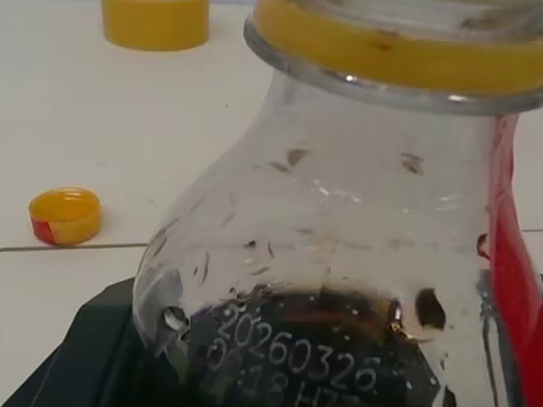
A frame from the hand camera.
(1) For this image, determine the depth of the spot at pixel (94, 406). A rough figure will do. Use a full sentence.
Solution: The distance between the camera and the spot at pixel (94, 406) comes out to 6 centimeters.
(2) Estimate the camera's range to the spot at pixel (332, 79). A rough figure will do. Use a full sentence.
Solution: From the lens, the spot at pixel (332, 79) is about 6 centimeters away.
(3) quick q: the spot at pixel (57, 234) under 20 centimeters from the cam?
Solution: No
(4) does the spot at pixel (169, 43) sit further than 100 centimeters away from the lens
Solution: No
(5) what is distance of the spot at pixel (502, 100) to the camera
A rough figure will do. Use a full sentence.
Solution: From the look of it, the spot at pixel (502, 100) is 6 centimeters from the camera.
